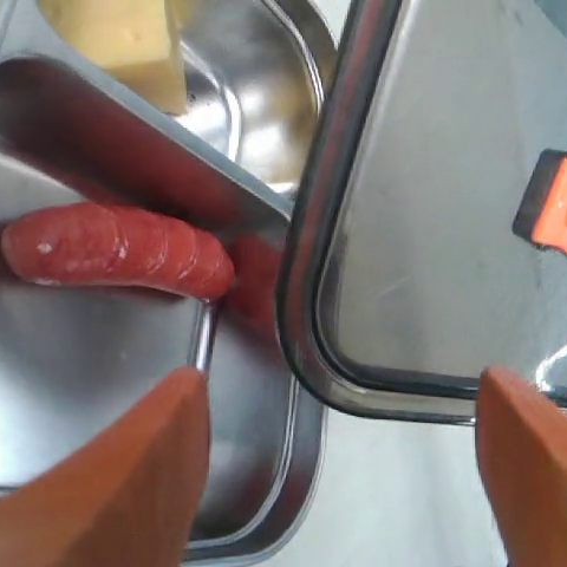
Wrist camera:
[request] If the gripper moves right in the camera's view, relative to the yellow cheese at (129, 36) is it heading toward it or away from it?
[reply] away from it
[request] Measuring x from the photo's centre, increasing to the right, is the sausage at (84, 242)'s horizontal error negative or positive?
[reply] negative
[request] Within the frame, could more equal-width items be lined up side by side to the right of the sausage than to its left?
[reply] yes
